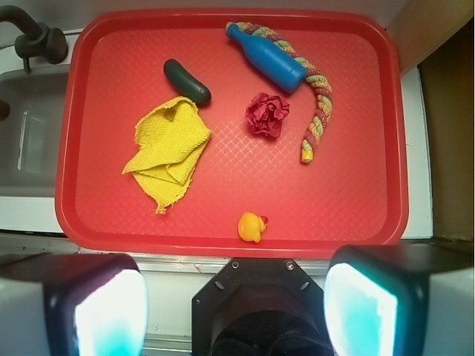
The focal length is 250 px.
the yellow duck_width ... 2.9 centimeters
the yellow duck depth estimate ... 26.5 centimeters
